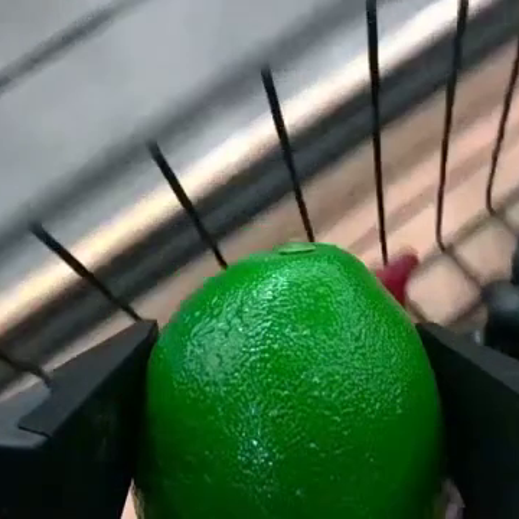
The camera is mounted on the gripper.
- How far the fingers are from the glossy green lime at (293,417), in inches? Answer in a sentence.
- That's about 1.4 inches.
